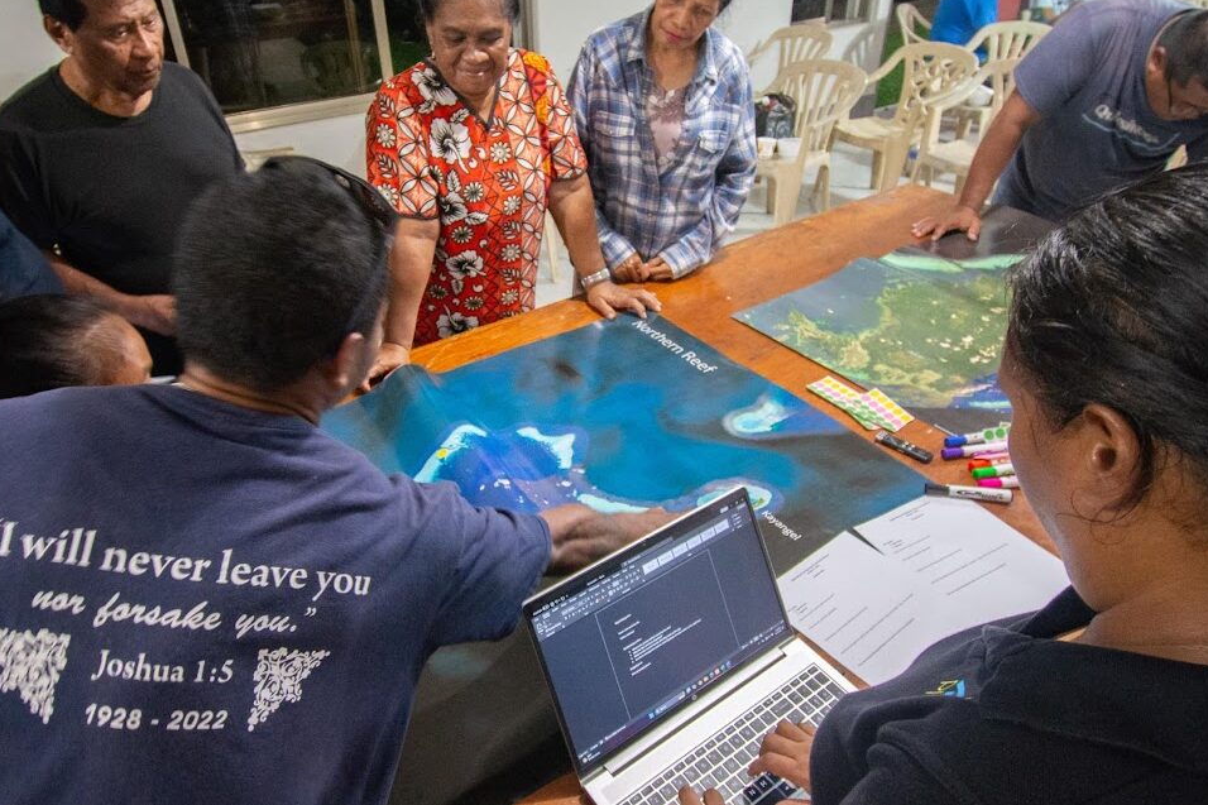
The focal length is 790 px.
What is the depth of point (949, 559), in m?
1.113
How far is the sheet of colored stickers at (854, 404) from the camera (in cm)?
143.6
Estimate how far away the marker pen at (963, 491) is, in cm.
122.3
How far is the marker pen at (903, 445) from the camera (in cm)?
132.6
